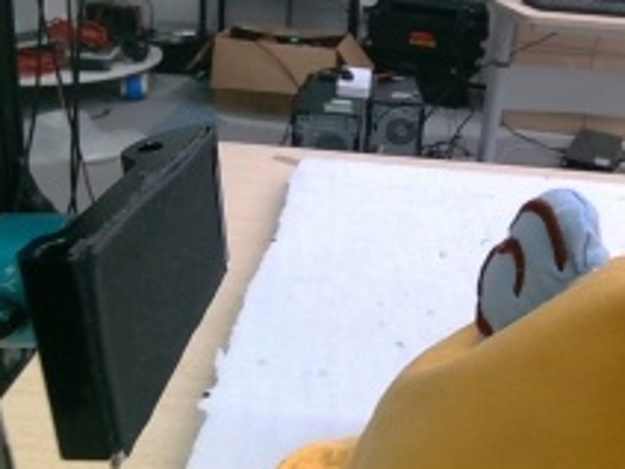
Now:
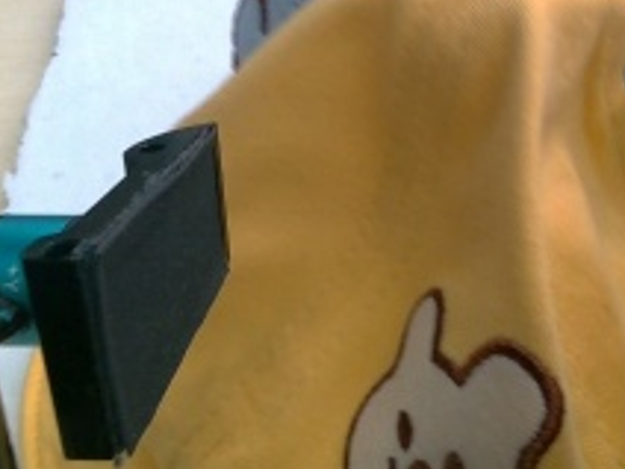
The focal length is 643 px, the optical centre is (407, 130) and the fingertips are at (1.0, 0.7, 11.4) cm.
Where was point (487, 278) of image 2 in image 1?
out of view
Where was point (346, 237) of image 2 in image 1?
out of view
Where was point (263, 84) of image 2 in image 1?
[525, 356]
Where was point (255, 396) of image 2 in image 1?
out of view
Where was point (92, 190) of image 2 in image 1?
[290, 387]
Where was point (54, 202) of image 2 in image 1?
[254, 390]
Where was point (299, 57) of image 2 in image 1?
[565, 339]
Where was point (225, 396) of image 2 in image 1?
out of view
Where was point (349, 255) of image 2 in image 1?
out of view
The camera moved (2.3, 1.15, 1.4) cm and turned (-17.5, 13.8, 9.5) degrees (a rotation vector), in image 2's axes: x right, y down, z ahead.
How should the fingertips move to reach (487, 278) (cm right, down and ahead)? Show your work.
Match in image 1: out of view, so can't triangulate
Estimated depth: about 10.1 cm
Right of the camera = (x - centre x) * depth / focal length = (487 - 407) * 10.1 / 643 = 1.3 cm
Down from the camera = (y - centre y) * depth / focal length = (278 - 130) * 10.1 / 643 = 2.3 cm
From the fingertips = (right, down, depth) - fingertips = (1.3, 2.3, 10.1) - (1.0, 0.7, 11.4) = (0.3, 1.6, -1.3) cm
Is that point where the fingertips would close? maybe
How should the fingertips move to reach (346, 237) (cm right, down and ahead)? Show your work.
Match in image 1: out of view, so can't triangulate
Estimated depth: about 12.6 cm
Right of the camera = (x - centre x) * depth / focal length = (346 - 407) * 12.6 / 643 = -1.2 cm
Down from the camera = (y - centre y) * depth / focal length = (237 - 130) * 12.6 / 643 = 2.1 cm
From the fingertips = (right, down, depth) - fingertips = (-1.2, 2.1, 12.6) - (1.0, 0.7, 11.4) = (-2.2, 1.4, 1.2) cm
Is that point where the fingertips would close? maybe
